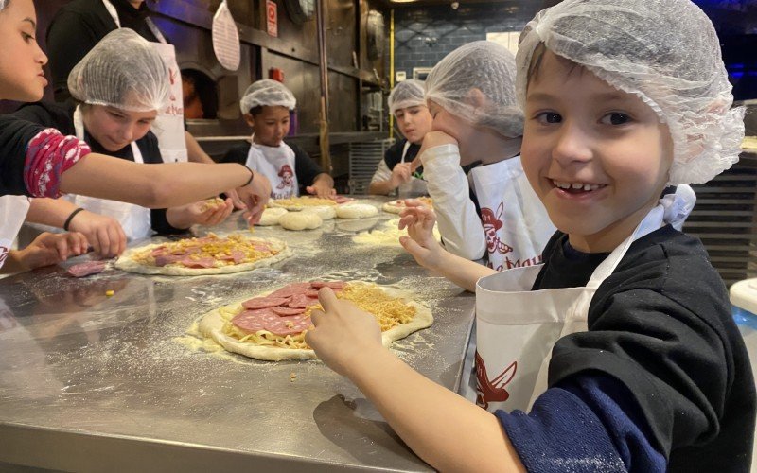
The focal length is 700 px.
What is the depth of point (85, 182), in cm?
98.8
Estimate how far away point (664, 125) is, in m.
0.67
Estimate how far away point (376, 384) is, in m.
0.65
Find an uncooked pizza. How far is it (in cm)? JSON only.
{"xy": [293, 311], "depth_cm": 93.0}
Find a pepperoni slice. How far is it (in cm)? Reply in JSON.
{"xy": [265, 302], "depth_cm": 95.8}
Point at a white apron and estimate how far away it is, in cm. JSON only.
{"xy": [541, 317], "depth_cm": 69.7}
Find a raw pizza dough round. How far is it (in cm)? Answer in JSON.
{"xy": [279, 355], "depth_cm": 81.2}
